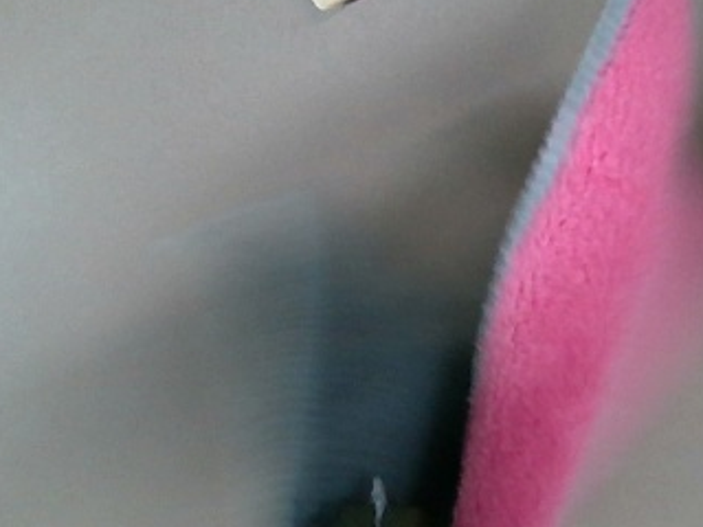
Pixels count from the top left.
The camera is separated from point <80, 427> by 58.9cm.
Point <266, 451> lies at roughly 53.7cm from the camera.
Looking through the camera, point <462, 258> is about 43.2cm away.
